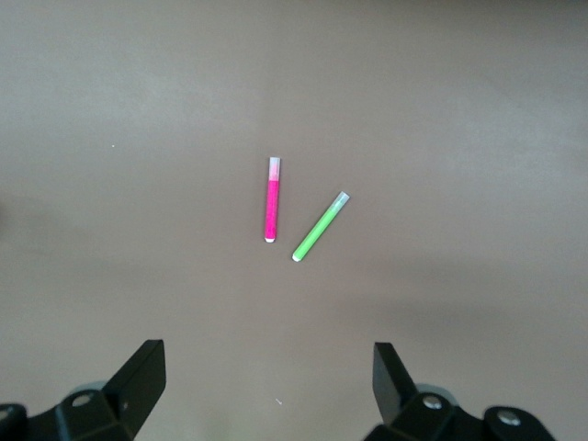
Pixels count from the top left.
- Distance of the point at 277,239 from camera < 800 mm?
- yep
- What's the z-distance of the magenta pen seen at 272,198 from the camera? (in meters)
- It's 0.554 m away.
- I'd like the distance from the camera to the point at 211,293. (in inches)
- About 23.2 in from the camera.
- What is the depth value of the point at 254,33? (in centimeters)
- Close to 52.5 cm.
